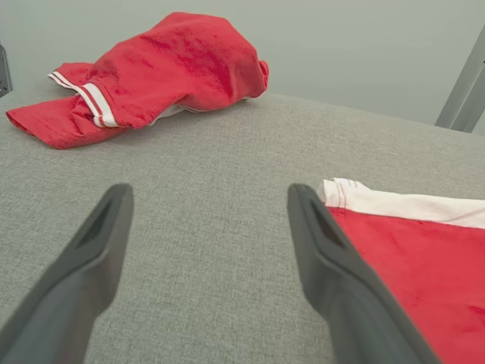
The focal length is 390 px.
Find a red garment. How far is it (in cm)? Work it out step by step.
Position in the image: (189, 65)
Endpoints: (8, 111), (252, 46)
Size in the image = √((252 - 8)² + (111 - 46)²) = 253 px
Actual size ≈ 24.0 cm
Depth = focal length · actual size / size in the image = 390 · 24.0 / 253 = 37.0 cm
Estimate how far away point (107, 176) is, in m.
0.30
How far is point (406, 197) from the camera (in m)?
0.29
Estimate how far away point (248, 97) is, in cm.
44.9
